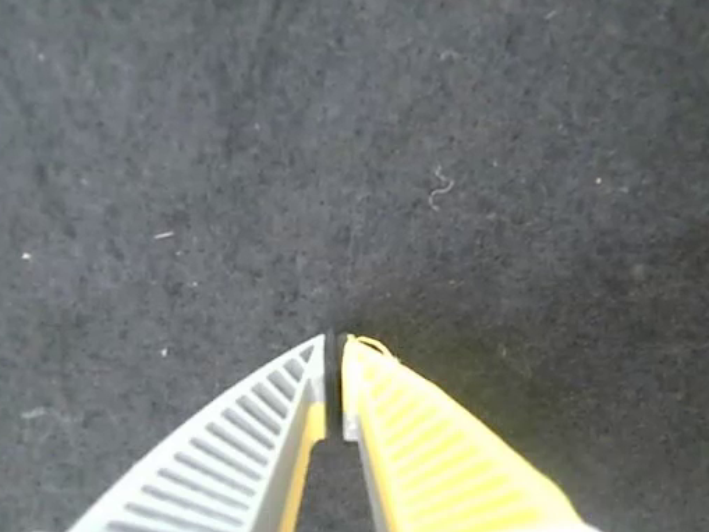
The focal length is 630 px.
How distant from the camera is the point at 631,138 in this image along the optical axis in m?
0.111

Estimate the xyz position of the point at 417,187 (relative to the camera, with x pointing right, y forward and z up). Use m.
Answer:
(0.011, 0.116, 0.014)

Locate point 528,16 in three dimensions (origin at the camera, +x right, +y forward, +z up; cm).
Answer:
(2.9, 10.6, 4.2)

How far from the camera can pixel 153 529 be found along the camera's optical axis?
80 millimetres

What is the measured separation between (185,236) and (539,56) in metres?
0.071

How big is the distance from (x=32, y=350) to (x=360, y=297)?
0.219ft

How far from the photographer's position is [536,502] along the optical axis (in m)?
0.084

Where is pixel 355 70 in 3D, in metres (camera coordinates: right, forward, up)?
(0.000, 0.110, 0.034)

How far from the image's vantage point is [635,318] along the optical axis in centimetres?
12.1

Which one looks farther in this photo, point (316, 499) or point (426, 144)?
point (316, 499)

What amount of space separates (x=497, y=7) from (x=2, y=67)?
8.7 centimetres

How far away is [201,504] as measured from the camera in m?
0.085

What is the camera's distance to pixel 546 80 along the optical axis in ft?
0.358

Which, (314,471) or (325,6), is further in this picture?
(314,471)

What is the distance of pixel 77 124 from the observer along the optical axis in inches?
4.53

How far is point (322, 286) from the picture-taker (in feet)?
0.400

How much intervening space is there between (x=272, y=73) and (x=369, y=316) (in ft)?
0.160

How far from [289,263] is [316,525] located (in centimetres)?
5.9

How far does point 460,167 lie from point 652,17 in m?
0.040

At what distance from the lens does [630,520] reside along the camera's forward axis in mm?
135
